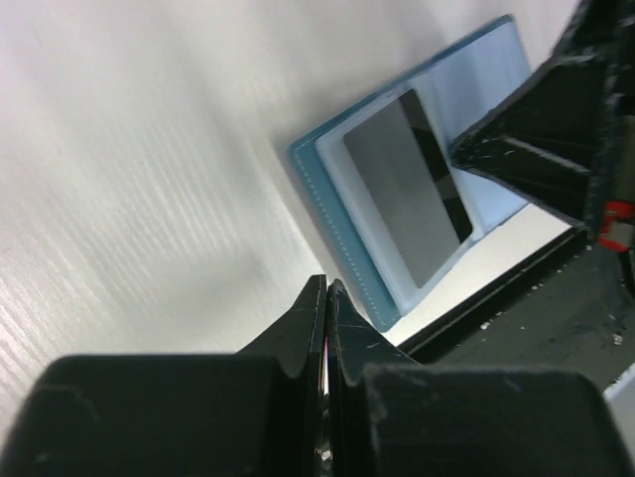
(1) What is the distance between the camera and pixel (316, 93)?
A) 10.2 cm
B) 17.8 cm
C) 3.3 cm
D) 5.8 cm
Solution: B
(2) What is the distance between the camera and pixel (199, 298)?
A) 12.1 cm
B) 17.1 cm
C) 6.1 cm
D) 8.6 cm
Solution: B
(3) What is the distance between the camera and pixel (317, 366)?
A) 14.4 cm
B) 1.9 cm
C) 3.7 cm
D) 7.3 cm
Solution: D
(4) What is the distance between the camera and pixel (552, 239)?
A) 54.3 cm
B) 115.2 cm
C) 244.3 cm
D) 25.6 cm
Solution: D
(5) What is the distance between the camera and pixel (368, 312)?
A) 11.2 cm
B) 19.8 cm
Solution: B
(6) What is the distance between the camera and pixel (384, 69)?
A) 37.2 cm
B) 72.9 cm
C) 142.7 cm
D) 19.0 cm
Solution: D
